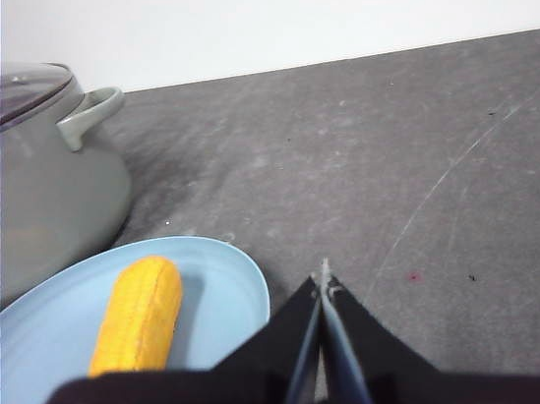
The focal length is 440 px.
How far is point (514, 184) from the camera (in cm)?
36.6
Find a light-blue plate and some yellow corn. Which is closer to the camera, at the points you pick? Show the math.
Light-blue plate: pixel (51, 324), depth ~ 31.3 cm
Yellow corn: pixel (145, 300), depth ~ 26.9 cm
Depths: 26.9 < 31.3
Closer to the camera: yellow corn
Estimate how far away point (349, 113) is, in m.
0.557
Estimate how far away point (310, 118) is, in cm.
56.9
